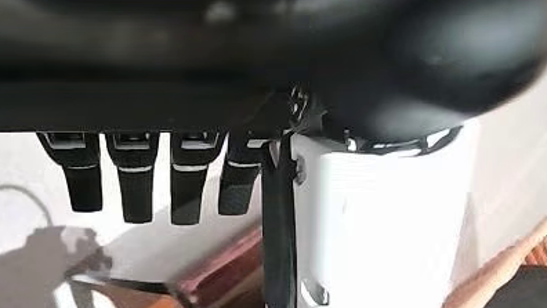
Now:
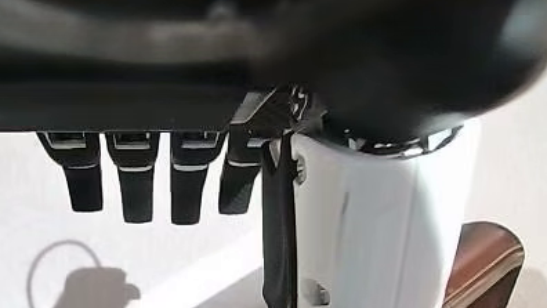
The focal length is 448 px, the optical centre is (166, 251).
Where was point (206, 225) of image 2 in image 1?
hidden
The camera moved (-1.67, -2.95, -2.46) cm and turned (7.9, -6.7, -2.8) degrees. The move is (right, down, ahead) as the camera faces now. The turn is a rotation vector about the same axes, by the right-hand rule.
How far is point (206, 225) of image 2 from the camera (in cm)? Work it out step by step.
In image 1: hidden, so can't triangulate
Depth ≈ 65.7 cm
